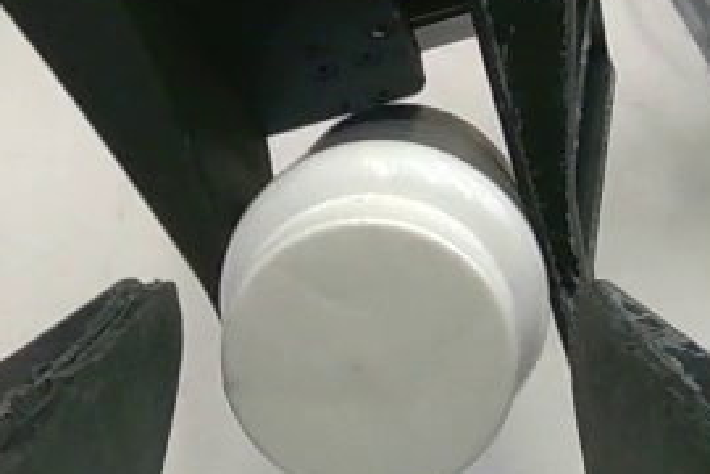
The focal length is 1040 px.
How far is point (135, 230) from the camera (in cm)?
50.0
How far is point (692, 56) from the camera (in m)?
0.520
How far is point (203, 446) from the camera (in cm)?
41.4
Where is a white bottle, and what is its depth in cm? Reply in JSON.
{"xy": [382, 269], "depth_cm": 13.2}
